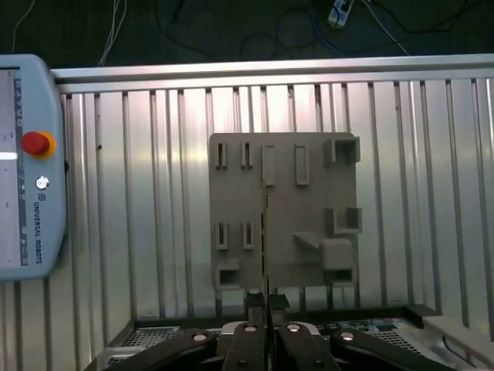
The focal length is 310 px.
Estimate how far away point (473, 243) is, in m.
0.441
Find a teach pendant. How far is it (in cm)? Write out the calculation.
Location: (23, 162)
Endpoints: (33, 55), (33, 278)
Size in the image = 278 − 55 = 223 px
Real size ≈ 29.1 cm
Distance from the camera = focal length × real size / size in the image = 310 × 29.1 / 223 = 40.5 cm
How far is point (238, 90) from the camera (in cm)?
44.2
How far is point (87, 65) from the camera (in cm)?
128.7
